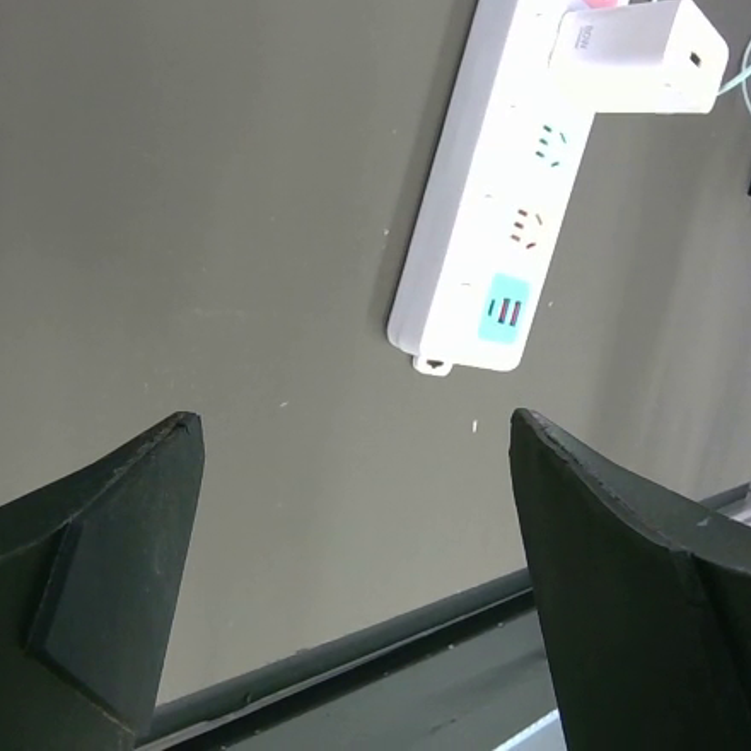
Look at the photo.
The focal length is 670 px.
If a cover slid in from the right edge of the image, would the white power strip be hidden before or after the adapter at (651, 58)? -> after
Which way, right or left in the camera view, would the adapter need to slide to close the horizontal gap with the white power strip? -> left
